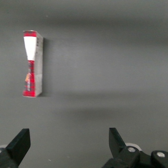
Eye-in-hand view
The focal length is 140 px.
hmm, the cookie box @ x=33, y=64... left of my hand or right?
Left.

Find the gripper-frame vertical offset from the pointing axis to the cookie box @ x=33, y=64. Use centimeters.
Up by 7.3 centimetres.

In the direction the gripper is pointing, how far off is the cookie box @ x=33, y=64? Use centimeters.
~28.7 centimetres.

